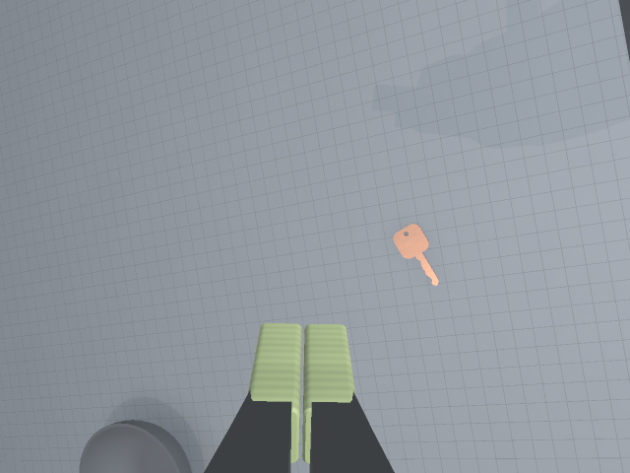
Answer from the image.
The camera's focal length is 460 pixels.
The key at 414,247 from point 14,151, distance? 0.474 m.
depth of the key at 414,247 0.388 m.
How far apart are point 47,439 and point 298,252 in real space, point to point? 0.390 m.
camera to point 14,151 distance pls 0.535 m.
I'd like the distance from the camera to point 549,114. 0.354 m.
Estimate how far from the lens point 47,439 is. 0.538 m.
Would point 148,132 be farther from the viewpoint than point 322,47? Yes.
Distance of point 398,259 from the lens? 0.397 m.
